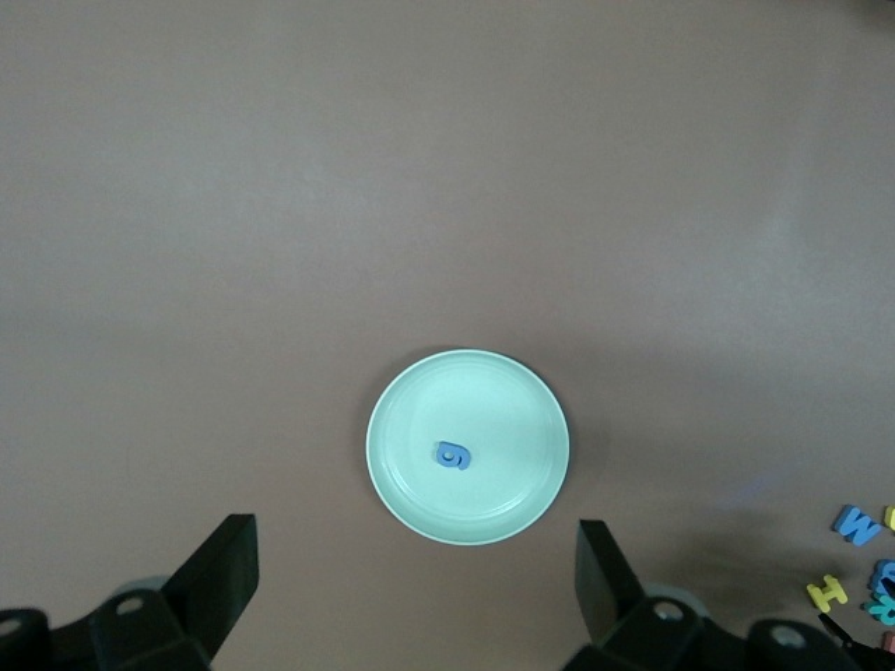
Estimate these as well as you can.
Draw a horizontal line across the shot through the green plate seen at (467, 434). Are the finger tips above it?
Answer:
No.
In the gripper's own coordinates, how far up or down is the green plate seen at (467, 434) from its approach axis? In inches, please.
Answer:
It's 2.6in down.
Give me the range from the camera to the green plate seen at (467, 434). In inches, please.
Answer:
Roughly 21.7in from the viewpoint.
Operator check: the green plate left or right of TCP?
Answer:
Easy: right.
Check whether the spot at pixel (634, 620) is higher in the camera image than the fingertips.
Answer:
No.
